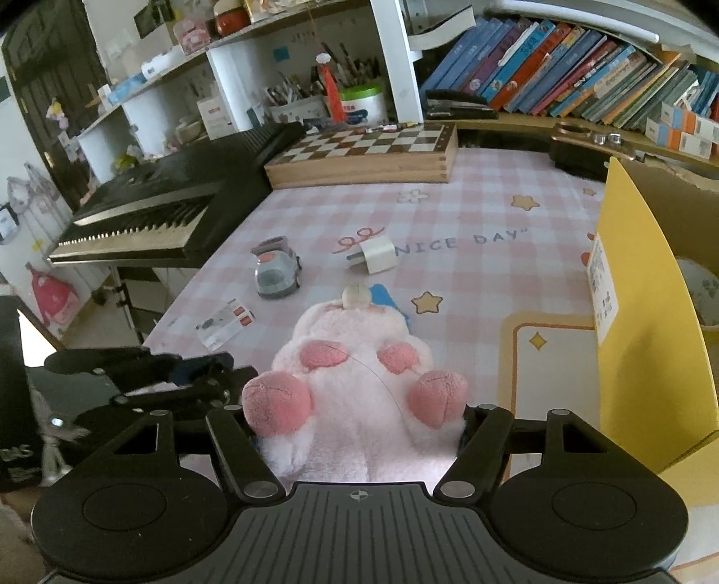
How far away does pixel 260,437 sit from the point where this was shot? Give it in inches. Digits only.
3.4

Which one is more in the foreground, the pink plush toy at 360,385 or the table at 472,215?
pink plush toy

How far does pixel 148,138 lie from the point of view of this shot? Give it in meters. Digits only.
0.786

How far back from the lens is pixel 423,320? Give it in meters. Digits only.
0.268

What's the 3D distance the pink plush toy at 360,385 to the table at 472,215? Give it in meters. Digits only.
0.315

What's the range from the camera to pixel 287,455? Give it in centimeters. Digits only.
8.7

